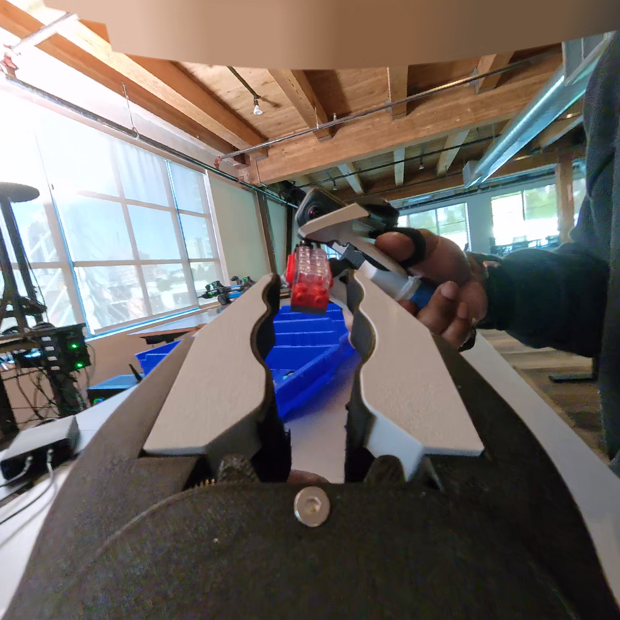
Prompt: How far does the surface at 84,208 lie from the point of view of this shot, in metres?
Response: Depth: 2.849 m.

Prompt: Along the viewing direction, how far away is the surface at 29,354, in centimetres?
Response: Maybe 160.2 cm.

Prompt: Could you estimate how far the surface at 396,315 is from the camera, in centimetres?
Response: The depth is 10.3 cm.

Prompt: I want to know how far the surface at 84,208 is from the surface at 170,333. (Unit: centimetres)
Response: Roughly 156.1 cm.

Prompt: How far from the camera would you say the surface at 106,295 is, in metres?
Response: The camera is 2.969 m from the surface at 106,295.

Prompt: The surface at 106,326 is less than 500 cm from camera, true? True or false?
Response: True.

